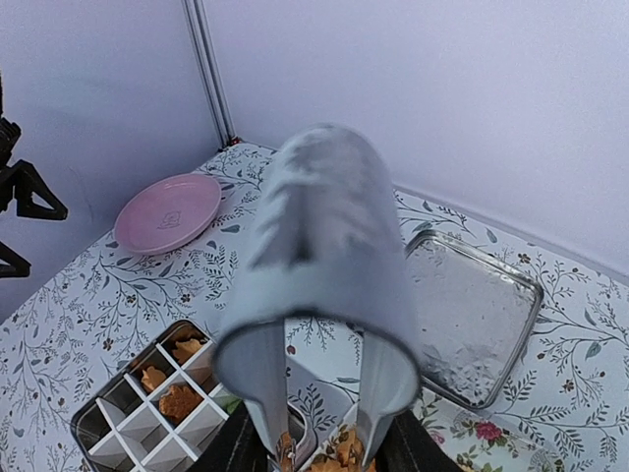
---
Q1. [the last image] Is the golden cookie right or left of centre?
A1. left

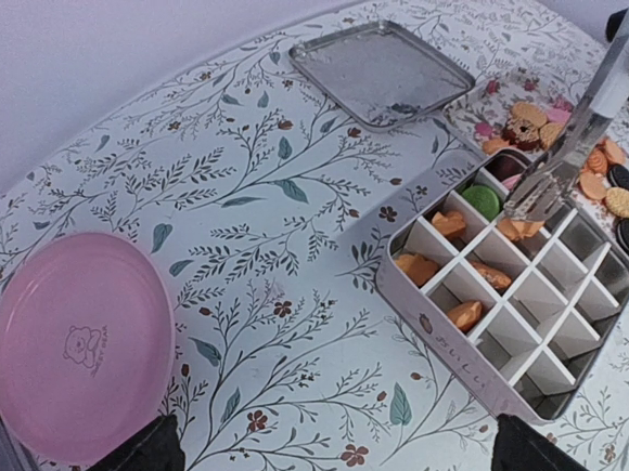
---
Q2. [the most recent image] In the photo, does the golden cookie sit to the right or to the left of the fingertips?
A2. right

